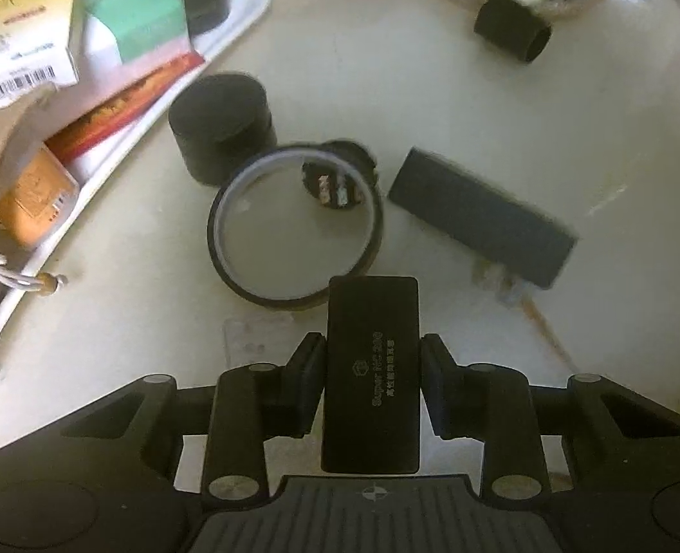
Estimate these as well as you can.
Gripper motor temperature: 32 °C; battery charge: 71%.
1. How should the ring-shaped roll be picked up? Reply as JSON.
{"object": "ring-shaped roll", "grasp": "pinch one side of the rim", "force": "gentle"}
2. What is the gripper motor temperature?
The gripper motor temperature is 32 °C.
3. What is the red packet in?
The red packet is in the white tray at the upper left.
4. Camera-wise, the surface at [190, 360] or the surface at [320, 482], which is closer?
The surface at [320, 482].
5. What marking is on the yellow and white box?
It has a barcode printed on it.
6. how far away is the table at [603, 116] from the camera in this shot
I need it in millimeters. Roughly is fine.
293mm.
